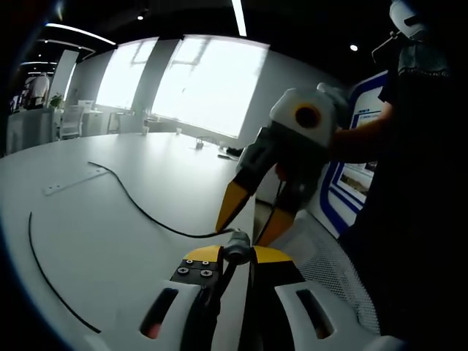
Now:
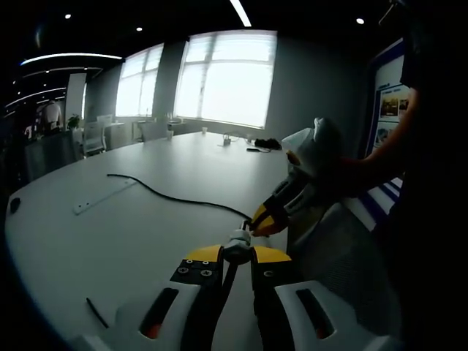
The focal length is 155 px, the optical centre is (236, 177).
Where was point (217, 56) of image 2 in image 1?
[205, 60]
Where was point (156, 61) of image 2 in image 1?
[146, 54]
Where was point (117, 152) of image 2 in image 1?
[92, 139]
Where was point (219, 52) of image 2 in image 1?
[209, 56]
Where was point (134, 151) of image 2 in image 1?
[109, 140]
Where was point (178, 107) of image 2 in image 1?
[156, 104]
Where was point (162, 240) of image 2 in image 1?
[127, 232]
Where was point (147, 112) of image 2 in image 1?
[126, 105]
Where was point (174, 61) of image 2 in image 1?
[163, 58]
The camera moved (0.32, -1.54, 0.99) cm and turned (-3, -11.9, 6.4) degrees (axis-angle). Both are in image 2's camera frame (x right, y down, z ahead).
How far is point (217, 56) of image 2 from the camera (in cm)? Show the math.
In image 1: (205, 60)
Lens distortion: too large to triangulate
Estimated depth ~ 220.6 cm
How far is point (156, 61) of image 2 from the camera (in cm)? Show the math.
In image 1: (146, 54)
Lens distortion: too large to triangulate
Estimated depth ~ 257.8 cm
